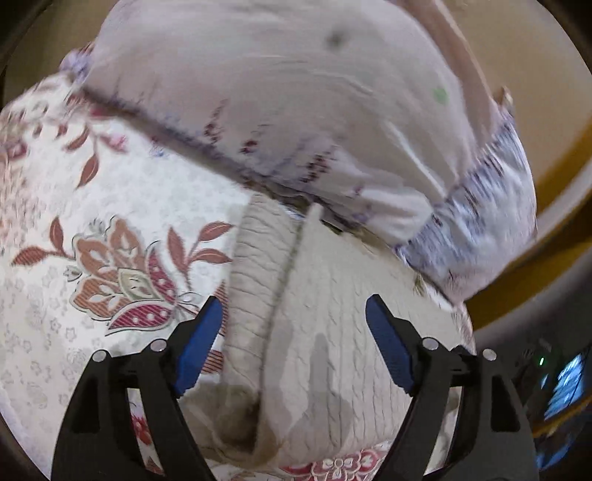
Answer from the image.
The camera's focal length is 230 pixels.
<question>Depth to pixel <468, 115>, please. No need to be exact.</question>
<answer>From the viewpoint of this photo, pixel <468, 115> is 202mm away.</answer>
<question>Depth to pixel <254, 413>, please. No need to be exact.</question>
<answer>From the viewpoint of this photo, pixel <254, 413> is 100mm away.</answer>
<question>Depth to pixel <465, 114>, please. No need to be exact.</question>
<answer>From the viewpoint of this photo, pixel <465, 114> is 196mm away.</answer>
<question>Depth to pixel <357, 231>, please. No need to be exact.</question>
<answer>From the viewpoint of this photo, pixel <357, 231> is 286mm away.</answer>
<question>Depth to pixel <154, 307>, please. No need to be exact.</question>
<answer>From the viewpoint of this photo, pixel <154, 307> is 115mm away.</answer>
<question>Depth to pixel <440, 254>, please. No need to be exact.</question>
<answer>From the viewpoint of this photo, pixel <440, 254> is 382mm away.</answer>
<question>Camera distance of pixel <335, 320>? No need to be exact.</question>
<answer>The range from the camera to pixel <335, 320> is 194mm.</answer>
